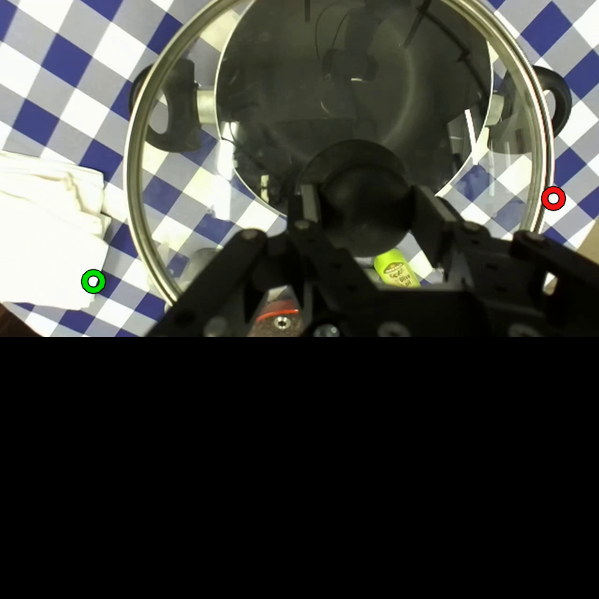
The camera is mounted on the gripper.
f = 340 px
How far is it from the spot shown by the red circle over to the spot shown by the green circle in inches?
About 25.3 in apart.
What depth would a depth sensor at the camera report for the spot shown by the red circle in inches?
Its depth is about 18.6 in.
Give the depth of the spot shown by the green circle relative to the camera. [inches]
The depth is 18.5 in.
